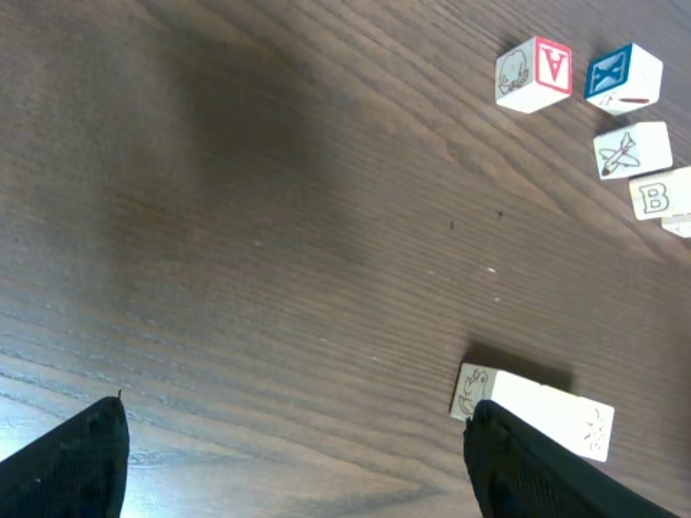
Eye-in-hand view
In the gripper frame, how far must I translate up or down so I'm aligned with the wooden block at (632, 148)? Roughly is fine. Around 6 millimeters up, I think.
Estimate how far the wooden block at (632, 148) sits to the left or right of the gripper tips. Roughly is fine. It's 214 millimeters right.
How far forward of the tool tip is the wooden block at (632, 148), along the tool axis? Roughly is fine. 228 millimeters or so.
